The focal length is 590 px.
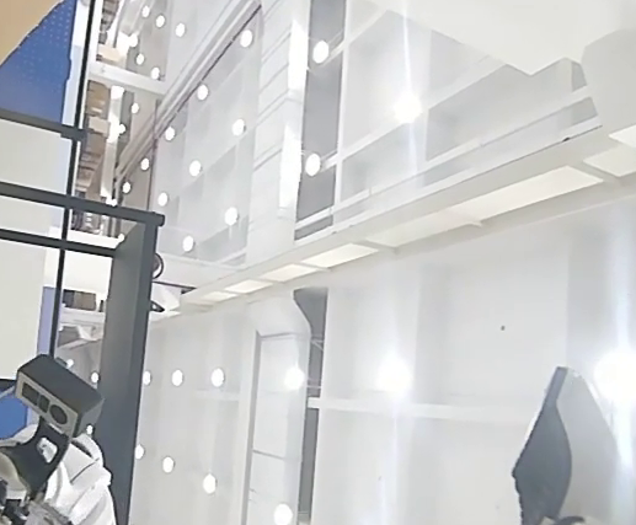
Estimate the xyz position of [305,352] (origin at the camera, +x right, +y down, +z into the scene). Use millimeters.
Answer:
(-135, 999, 6541)

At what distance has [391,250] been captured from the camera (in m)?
6.304

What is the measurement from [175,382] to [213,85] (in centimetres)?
365.2

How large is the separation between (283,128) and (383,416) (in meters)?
3.208

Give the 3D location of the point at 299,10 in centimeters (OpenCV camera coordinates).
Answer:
(-20.2, -258.4, 645.3)

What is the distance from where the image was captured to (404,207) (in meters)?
5.537

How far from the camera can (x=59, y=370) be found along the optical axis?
0.448 m

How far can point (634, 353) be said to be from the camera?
183.28 inches

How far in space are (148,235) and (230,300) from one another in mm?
6200

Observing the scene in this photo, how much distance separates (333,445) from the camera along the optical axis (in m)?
5.899

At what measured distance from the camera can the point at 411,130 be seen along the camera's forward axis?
228.95 inches

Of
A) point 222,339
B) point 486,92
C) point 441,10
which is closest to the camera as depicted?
point 441,10

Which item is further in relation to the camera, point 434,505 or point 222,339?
point 222,339

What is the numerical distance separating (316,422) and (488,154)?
312.4 cm

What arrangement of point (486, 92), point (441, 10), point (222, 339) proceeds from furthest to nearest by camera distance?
point (222, 339), point (486, 92), point (441, 10)

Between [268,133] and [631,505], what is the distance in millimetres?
6762

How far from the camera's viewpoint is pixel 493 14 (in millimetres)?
4329

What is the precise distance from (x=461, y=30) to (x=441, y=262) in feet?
7.133

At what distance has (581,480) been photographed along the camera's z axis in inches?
3.71

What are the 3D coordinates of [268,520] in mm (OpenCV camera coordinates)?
(-511, 2748, 5975)

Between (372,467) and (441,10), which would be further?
(372,467)

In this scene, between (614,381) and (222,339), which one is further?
(222,339)

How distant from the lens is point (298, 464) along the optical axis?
6.099 meters
